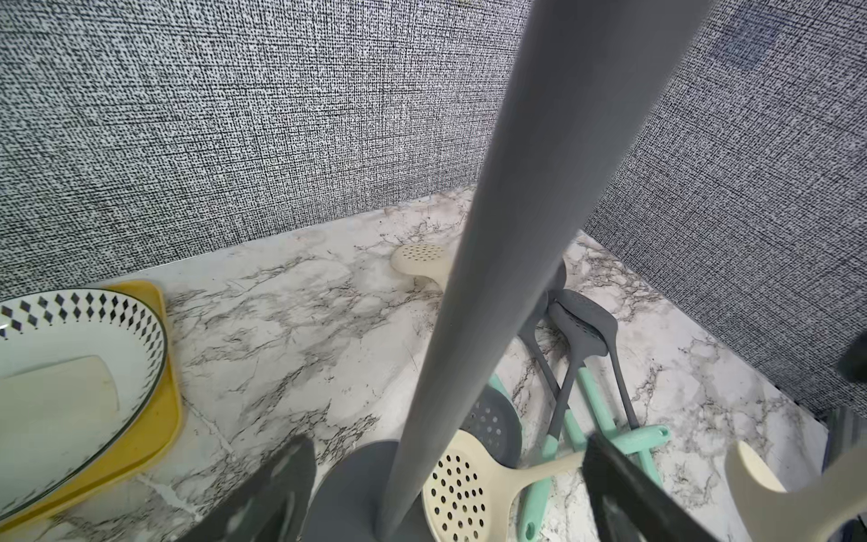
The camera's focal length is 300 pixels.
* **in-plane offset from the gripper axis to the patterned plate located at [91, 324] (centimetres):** left 36; down 10
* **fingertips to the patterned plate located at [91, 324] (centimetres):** 43
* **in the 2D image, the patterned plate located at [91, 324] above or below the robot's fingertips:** above
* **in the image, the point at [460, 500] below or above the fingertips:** below
